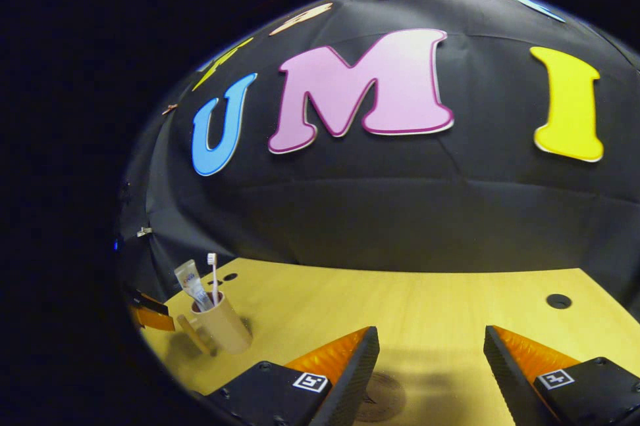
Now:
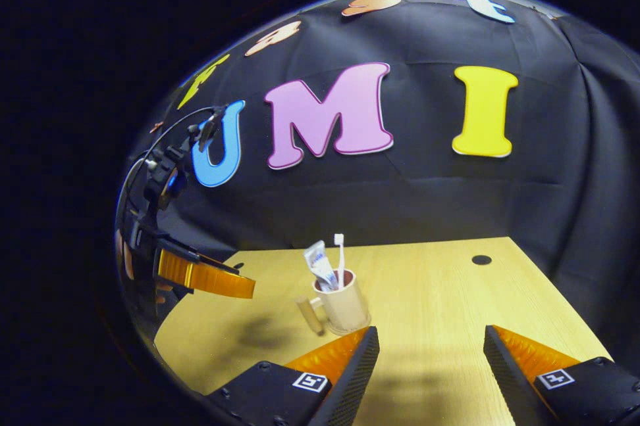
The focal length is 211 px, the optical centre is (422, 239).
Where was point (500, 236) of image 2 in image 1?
[571, 267]
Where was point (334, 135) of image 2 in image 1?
[364, 107]
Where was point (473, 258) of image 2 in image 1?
[548, 298]
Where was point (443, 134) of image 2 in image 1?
[521, 122]
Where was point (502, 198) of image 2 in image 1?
[584, 219]
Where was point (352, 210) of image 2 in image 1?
[381, 218]
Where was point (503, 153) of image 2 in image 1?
[594, 157]
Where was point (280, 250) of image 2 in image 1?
[281, 264]
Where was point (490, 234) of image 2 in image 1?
[560, 265]
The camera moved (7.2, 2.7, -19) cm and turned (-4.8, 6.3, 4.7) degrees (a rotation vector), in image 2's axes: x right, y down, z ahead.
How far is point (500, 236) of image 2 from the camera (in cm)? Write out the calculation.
Same point in image 1: (571, 267)
Lens distortion: too large to triangulate
Estimated depth ≈ 65.5 cm
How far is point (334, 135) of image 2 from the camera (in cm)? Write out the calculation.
Same point in image 1: (364, 107)
Lens distortion: too large to triangulate
Estimated depth ≈ 44.7 cm
